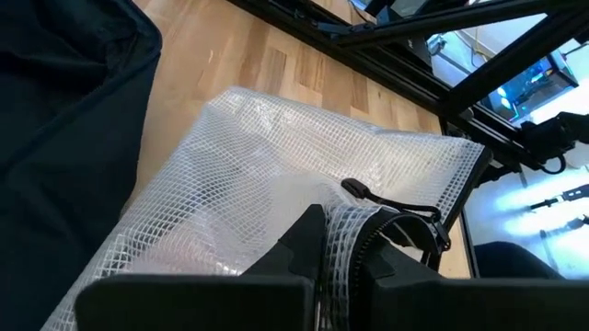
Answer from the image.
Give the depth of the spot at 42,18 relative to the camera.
Estimated at 23.3 centimeters.
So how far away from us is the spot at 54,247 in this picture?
Approximately 16.4 centimeters.
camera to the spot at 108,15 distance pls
It's roughly 22.6 centimeters from the lens.
